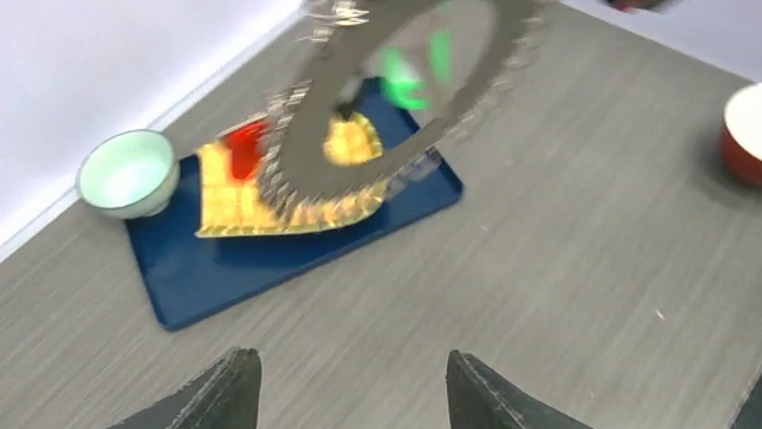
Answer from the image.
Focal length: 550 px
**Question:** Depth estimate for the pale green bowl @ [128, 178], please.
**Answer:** Looks like 62 centimetres.

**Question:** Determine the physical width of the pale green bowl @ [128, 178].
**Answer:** Somewhere near 11 centimetres.

